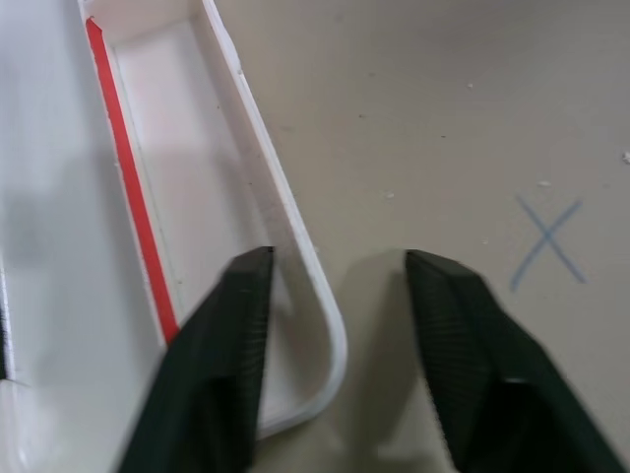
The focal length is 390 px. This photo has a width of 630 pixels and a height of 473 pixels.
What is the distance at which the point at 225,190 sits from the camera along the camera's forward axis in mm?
125

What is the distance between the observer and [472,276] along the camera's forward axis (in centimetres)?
7.9

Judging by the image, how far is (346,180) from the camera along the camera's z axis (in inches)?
4.51

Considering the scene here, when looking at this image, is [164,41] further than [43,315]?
Yes

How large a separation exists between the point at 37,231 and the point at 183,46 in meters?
0.086

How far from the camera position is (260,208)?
0.393ft

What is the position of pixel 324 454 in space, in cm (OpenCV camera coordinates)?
(0.3, 5.1, 8.9)

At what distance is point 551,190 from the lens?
11.0 cm

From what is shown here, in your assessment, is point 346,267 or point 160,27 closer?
point 346,267

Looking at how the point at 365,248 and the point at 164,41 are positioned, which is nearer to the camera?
the point at 365,248

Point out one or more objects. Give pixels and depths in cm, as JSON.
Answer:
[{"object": "wall", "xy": [296, 211], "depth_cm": 10.7}]

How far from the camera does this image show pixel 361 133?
0.394ft

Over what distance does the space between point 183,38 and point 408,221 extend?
11.5 centimetres

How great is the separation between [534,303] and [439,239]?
0.029 m

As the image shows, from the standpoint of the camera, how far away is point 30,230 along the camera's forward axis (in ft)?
0.427

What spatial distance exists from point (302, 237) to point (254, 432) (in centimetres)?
4.8

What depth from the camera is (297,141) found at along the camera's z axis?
0.120 meters

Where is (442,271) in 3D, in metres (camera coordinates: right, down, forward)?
(0.027, 0.007, 0.081)
